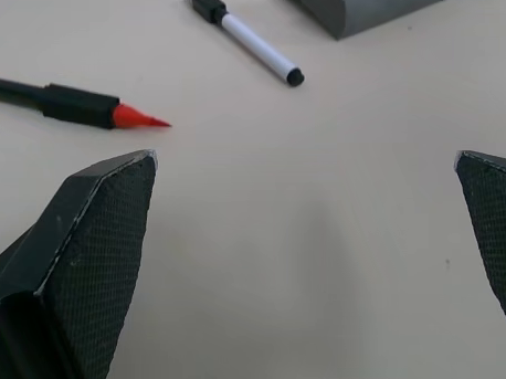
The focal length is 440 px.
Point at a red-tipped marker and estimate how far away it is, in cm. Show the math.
Pixel: (63, 103)
Edges: (47, 117), (54, 84)
Size in pixels = √((54 - 47)² + (117 - 84)²) = 34 px
True size ≈ 1.7 cm
Depth = focal length · true size / size in pixels = 440 · 1.7 / 34 = 22.0 cm
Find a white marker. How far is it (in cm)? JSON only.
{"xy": [208, 6], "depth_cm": 27.0}
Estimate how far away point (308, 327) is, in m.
0.140
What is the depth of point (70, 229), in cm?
6.4
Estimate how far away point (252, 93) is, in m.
0.228
